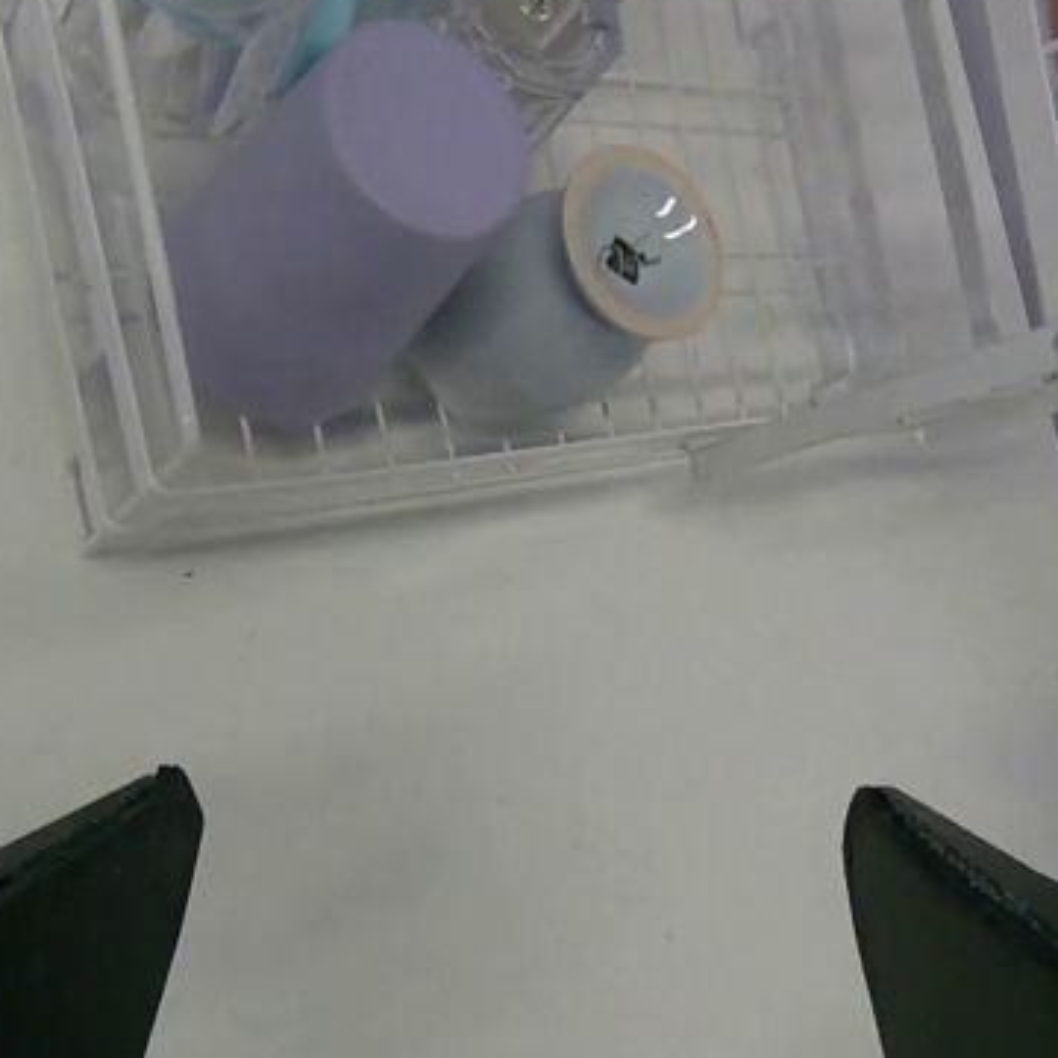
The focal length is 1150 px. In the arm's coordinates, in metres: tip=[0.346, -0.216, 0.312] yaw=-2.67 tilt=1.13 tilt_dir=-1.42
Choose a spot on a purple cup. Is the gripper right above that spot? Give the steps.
Purple cup: at (342, 221)
Spot straight below the gripper: (64, 825)
Gap right in the image ≈ 0.025 m
Gap up in the image ≈ 0.155 m
Image right, in the arm's axes = (cos(yaw), sin(yaw)) = (cos(-2.67), sin(-2.67)) = (-0.891, -0.454)
Image up, in the arm's axes = (-sin(yaw), cos(yaw)) = (0.454, -0.891)
Move = gap right × image right + gap up × image up = 0.025 × (-0.891, -0.454) + 0.155 × (0.454, -0.891) = (0.048, -0.149) m
New position = tip + move = (0.346, -0.216) + (0.048, -0.149) = (0.394, -0.365) m
Length of the move = √(0.048² + (-0.149)²) = 0.157 m
Lined up (within 0.02 m)? 0.157 ≥ 0.02, so no
